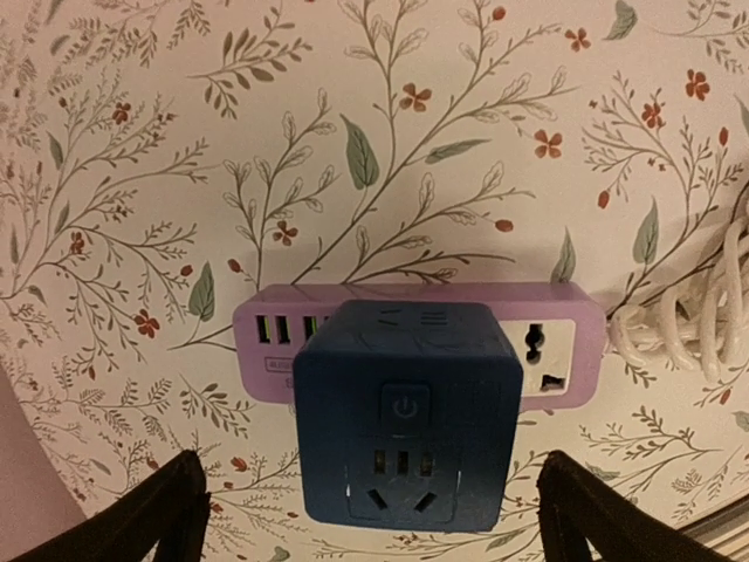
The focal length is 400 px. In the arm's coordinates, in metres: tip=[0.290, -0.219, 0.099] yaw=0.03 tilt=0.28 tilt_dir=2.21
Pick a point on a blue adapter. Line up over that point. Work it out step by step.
Blue adapter: at (406, 386)
Spot straight below the gripper: (377, 460)
Offset right in the picture ~ 0.008 m
Offset up in the picture ~ 0.023 m
Picture right, in the arm's axes = (cos(yaw), sin(yaw)) = (cos(0.03), sin(0.03)) = (1.000, 0.030)
Picture up, in the arm's axes = (-sin(yaw), cos(yaw)) = (-0.030, 1.000)
Move = offset right * picture right + offset up * picture up = 0.008 * (1.000, 0.030) + 0.023 * (-0.030, 1.000) = (0.007, 0.023) m
Target = tip + move = (0.290, -0.219) + (0.007, 0.023) = (0.297, -0.196) m
Distance to move = sqrt(0.007**2 + 0.023**2) = 0.024 m
Lined up to begin with (within 0.02 m)? 0.024 >= 0.02, so no
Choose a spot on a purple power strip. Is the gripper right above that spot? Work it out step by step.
Purple power strip: at (266, 360)
Spot straight below the gripper: (377, 460)
Offset right in the picture ~ -0.058 m
Offset up in the picture ~ 0.000 m
Picture right, in the arm's axes = (cos(yaw), sin(yaw)) = (cos(0.03), sin(0.03)) = (1.000, 0.030)
Picture up, in the arm's axes = (-sin(yaw), cos(yaw)) = (-0.030, 1.000)
Move = offset right * picture right + offset up * picture up = -0.058 * (1.000, 0.030) + 0.000 * (-0.030, 1.000) = (-0.058, -0.002) m
Target = tip + move = (0.290, -0.219) + (-0.058, -0.002) = (0.232, -0.221) m
Distance to move = sqrt((-0.058)**2 + (-0.002)**2) = 0.058 m
Lined up (within 0.02 m)? 0.058 >= 0.02, so no
